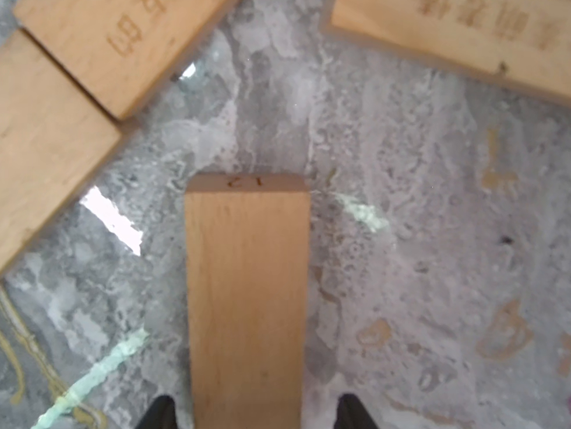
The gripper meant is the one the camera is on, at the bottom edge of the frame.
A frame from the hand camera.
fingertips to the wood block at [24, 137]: 7.7 cm
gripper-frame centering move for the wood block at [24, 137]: 4.2 cm left / 6.5 cm up
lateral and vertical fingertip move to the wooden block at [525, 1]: 4.7 cm right / 8.5 cm up
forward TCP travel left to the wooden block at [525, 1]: 1.2 cm
